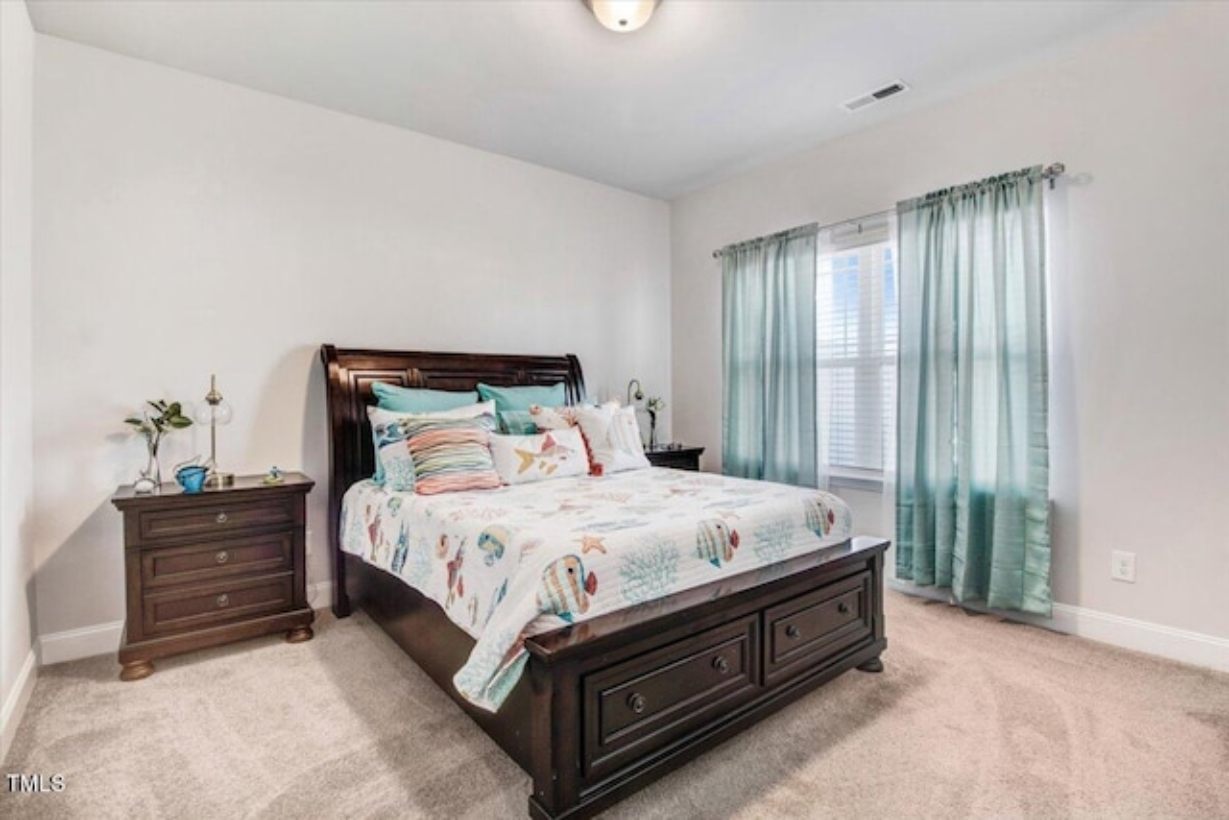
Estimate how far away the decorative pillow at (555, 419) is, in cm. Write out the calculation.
Opposite edges: (531, 418), (575, 418)
Actual size ~ 24.4 cm
Size in pixels = 575 - 531 = 44 px
Focal length ~ 600 px
Distance = focal length * actual size / size in pixels = 600 * 24.4 / 44 = 332.7 cm
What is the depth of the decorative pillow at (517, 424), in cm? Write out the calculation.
Opposite edges: (498, 423), (535, 423)
Actual size ~ 20.9 cm
Size in pixels = 535 - 498 = 37 px
Distance = focal length * actual size / size in pixels = 600 * 20.9 / 37 = 338.9 cm
